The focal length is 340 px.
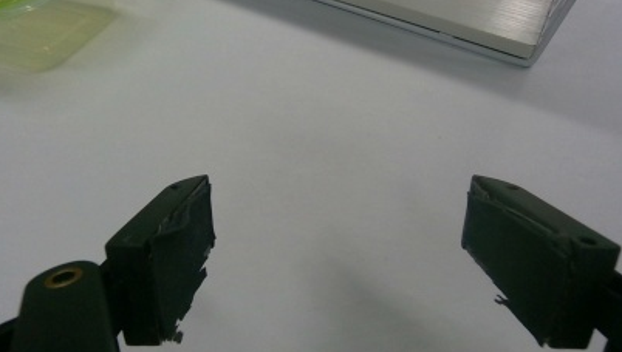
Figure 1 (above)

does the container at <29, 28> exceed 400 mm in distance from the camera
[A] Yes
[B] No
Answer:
[B]
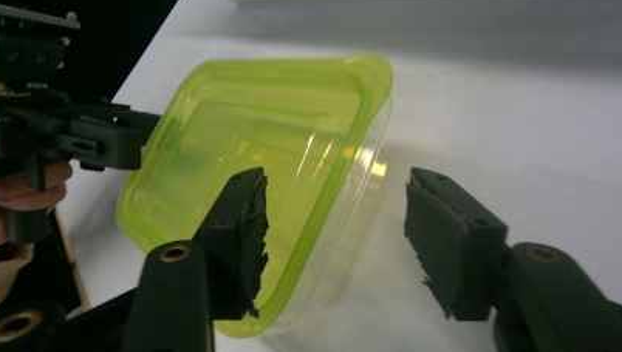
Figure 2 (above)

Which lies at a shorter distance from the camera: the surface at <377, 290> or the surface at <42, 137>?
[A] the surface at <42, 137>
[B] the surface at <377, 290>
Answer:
[B]
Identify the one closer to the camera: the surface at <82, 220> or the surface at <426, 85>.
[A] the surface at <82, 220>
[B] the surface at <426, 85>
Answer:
[B]
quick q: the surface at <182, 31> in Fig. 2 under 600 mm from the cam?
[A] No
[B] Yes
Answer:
[B]
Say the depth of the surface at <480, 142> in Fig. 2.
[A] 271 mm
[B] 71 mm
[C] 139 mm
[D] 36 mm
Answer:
[C]
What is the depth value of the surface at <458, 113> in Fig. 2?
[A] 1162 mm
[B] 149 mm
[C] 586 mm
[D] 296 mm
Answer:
[B]
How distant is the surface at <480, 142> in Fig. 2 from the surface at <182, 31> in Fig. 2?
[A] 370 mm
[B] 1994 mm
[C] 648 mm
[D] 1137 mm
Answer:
[A]
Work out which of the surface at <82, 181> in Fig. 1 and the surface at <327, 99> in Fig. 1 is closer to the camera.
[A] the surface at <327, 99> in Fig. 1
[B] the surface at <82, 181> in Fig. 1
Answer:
[B]
